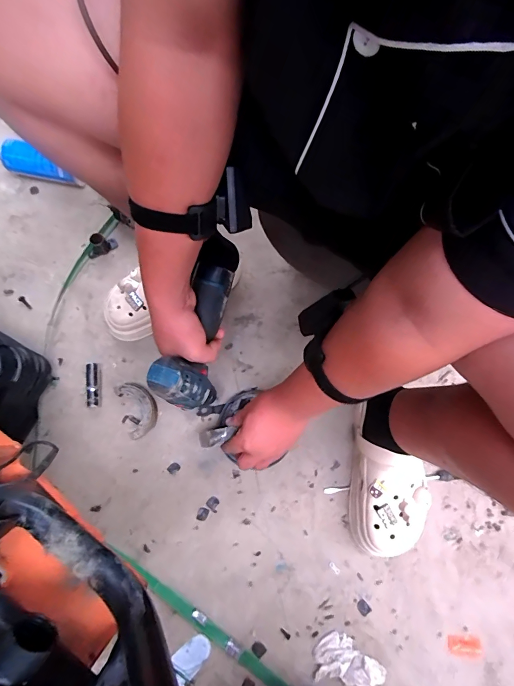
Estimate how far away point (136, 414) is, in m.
0.619
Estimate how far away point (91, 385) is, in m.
0.633
